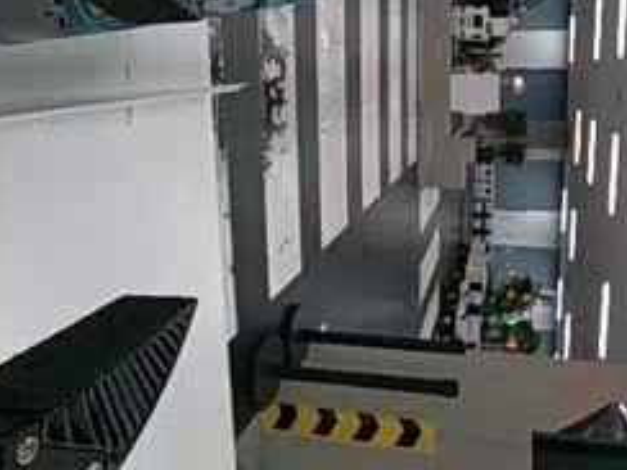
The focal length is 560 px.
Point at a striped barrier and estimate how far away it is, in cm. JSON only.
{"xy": [358, 427], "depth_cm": 244.9}
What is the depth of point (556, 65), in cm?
1361.2
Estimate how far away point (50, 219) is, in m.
0.40
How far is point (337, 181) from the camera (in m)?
3.57
